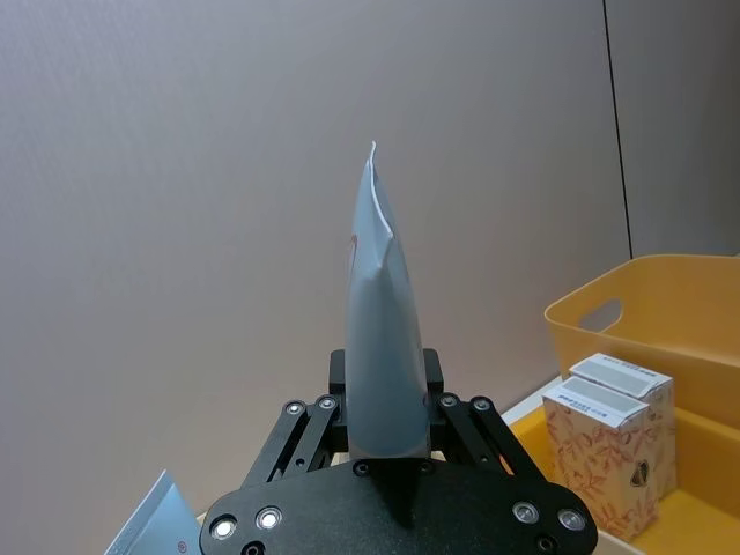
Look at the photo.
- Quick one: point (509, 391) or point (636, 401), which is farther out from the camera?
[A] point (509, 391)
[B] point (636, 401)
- A
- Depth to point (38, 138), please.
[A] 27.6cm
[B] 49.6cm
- A
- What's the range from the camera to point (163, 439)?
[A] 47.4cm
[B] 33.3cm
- B
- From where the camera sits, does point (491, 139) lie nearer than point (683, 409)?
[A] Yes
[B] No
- B
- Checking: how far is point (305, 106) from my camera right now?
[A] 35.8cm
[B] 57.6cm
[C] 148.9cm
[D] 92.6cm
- A
